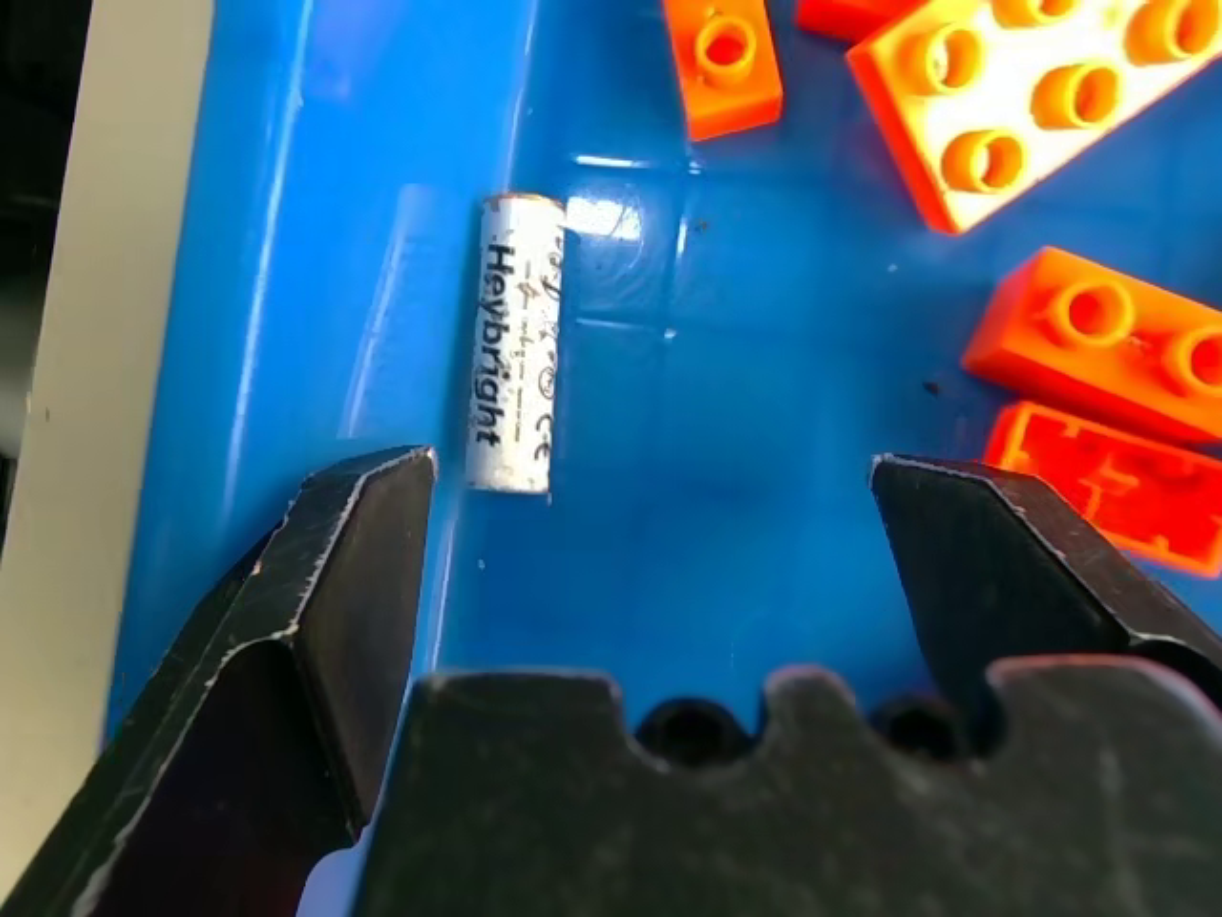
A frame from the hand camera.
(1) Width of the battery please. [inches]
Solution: 0.6 inches, roughly.
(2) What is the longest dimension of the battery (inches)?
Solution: I make the battery about 2.0 inches.
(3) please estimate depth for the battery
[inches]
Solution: That's 5.0 inches.
